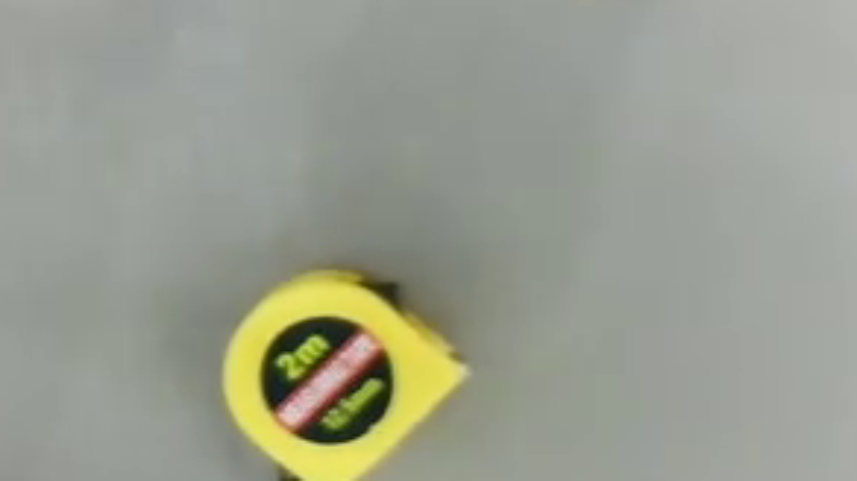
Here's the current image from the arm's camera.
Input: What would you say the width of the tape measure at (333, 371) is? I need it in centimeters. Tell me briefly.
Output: The breadth of the tape measure at (333, 371) is about 5.8 cm.
